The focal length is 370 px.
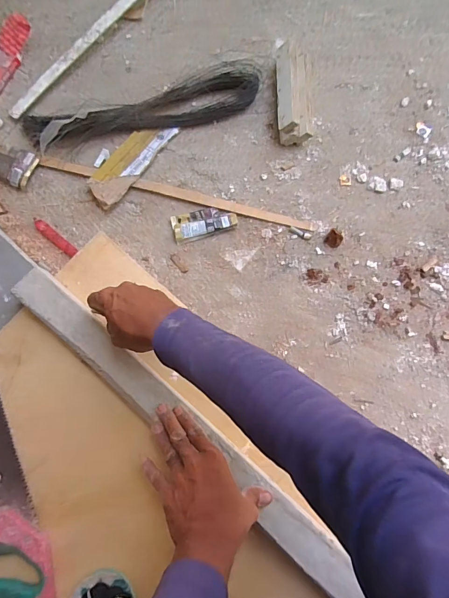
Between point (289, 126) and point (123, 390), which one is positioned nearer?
point (123, 390)

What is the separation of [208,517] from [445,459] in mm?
427

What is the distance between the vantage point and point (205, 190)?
690mm

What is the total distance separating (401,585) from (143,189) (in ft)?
2.127

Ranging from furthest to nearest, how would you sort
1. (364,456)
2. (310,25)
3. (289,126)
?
(310,25) > (289,126) > (364,456)

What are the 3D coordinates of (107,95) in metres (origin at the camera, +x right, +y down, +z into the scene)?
(-0.226, -0.394, 0.718)

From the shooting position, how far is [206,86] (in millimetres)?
691

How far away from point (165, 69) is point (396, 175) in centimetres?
49.2

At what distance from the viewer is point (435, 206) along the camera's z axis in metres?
0.680

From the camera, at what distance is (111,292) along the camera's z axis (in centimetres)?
45.5

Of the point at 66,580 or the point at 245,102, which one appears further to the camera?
the point at 245,102

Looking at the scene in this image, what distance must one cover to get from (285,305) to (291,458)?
379mm

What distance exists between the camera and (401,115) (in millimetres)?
711

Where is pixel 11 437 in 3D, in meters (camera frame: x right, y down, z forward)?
(-0.305, 0.199, 0.532)

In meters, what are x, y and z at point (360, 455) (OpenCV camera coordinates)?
(0.096, 0.110, 0.261)

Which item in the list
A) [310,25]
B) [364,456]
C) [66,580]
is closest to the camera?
[364,456]

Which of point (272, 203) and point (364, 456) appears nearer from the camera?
point (364, 456)

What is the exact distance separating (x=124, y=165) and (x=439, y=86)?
0.623m

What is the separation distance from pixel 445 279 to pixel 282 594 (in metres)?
0.559

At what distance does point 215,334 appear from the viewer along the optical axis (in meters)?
0.377

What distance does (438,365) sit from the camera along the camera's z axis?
0.631 meters

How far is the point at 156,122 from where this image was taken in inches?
27.60

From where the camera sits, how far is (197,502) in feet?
1.323
